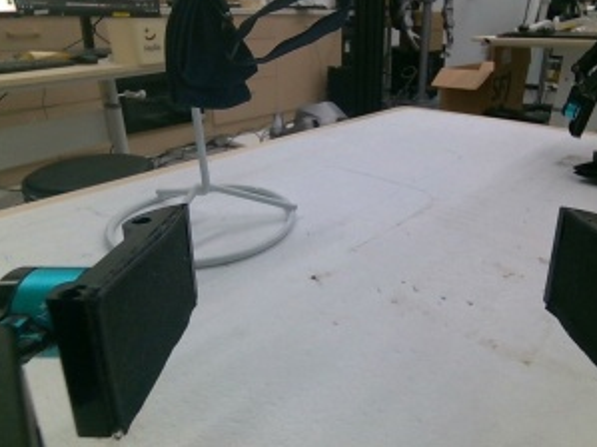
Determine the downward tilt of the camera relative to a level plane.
Roughly 26°
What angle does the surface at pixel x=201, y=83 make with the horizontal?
Roughly 87°
